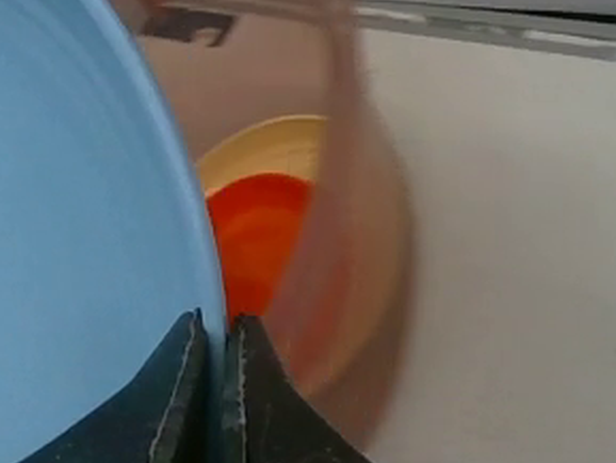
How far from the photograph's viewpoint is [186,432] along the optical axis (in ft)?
0.30

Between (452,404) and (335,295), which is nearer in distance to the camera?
(335,295)

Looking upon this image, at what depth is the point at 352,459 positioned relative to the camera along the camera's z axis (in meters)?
0.09

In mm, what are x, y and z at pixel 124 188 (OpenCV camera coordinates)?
(-36, -8, 161)

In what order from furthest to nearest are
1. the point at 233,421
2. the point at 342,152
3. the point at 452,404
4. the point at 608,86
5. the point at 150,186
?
the point at 608,86 → the point at 452,404 → the point at 342,152 → the point at 150,186 → the point at 233,421

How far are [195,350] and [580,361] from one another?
33.4cm

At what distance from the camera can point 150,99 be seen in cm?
14.6

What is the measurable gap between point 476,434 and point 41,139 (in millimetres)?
313

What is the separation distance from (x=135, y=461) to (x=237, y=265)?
1.455 feet

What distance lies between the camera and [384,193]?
0.51 meters

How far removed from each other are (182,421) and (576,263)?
38.3 centimetres

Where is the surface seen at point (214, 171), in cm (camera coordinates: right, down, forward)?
(-6.4, -4.0, 56.4)

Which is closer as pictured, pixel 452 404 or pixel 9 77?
pixel 9 77

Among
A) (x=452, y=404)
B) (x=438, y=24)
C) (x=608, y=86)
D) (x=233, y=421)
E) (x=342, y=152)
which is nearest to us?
(x=233, y=421)

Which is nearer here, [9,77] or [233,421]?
[233,421]

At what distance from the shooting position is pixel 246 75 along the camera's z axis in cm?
64.9

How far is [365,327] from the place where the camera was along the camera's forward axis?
471 mm

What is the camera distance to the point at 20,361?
0.17 meters

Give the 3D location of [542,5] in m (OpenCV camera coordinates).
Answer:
(0.154, -0.149, 0.561)

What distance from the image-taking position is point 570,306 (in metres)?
0.43

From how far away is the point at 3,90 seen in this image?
16.9 cm

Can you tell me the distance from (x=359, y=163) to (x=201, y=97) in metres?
0.34

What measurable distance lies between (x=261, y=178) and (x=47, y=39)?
0.38m
